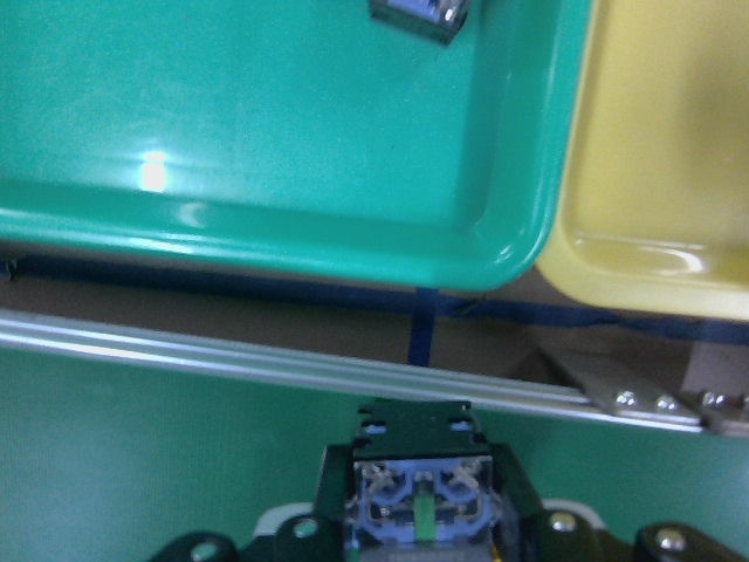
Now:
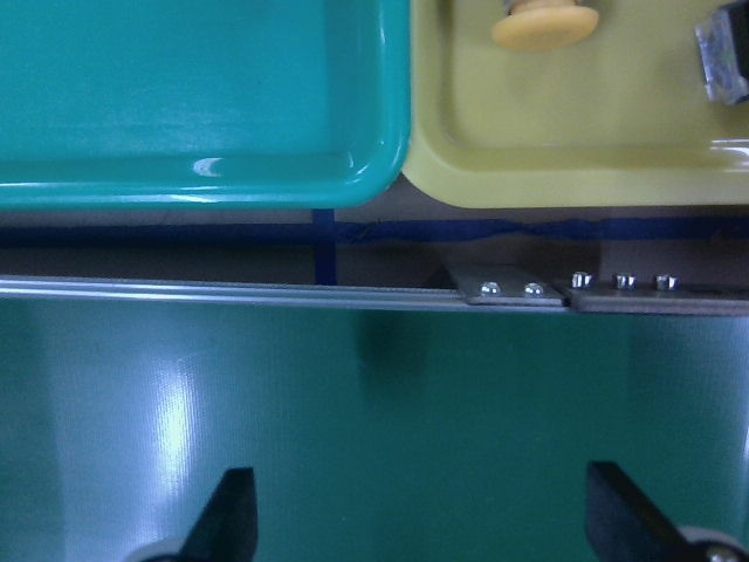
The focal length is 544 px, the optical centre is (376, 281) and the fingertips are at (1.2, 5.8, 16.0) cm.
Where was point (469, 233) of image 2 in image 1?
[571, 320]
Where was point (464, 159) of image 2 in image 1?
[589, 253]
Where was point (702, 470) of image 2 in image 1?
out of view
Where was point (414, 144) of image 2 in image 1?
[553, 237]
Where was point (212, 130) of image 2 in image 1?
[337, 189]
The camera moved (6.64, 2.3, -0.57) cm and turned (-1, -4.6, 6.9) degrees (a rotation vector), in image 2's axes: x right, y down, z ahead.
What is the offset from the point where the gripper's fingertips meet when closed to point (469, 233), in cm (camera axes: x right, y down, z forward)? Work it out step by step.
Same point in image 1: (571, 320)
Lens distortion: small
Without the rotation = (571, 320) rotated by (1, 4.6, -6.9) degrees = (624, 284)
Parallax in x = 624 − 469 = 155 px
Pixels from centre = 624 − 376 = 248 px
Depth = (focal length × move right − pixels from centre × move ahead) / parallax = (544 × 6.64 − 248 × (-0.57)) / 155 = (3612.16 − (-141.36)) / 155 = 3753.52 / 155 = 24.2 cm
Right of the camera = (x − centre x) × depth / focal length = (469 − 376) × 24.2 / 544 = 4.1 cm
Down from the camera = (y − centre y) × depth / focal length = (233 − 281) × 24.2 / 544 = -2.1 cm
Offset = (right, down, depth) − fingertips = (4.1, -2.1, 24.2) − (1.2, 5.8, 16.0) = (2.9, -7.9, 8.2) cm
Between the fingers? no
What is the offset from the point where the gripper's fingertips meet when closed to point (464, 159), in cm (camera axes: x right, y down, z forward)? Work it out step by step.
Same point in image 1: (589, 253)
Lens distortion: small
Without the rotation = (589, 253) rotated by (1, 4.6, -6.9) degrees = (636, 213)
Parallax in x = 636 − 464 = 172 px
Pixels from centre = 636 − 376 = 260 px
Depth = (focal length × move right − pixels from centre × move ahead) / parallax = (544 × 6.64 − 260 × (-0.57)) / 172 = (3612.16 − (-148.2)) / 172 = 3760.36 / 172 = 21.9 cm
Right of the camera = (x − centre x) × depth / focal length = (464 − 376) × 21.9 / 544 = 3.5 cm
Down from the camera = (y − centre y) × depth / focal length = (159 − 281) × 21.9 / 544 = -4.9 cm
Offset = (right, down, depth) − fingertips = (3.5, -4.9, 21.9) − (1.2, 5.8, 16.0) = (2.3, -10.7, 5.9) cm
Between the fingers? no
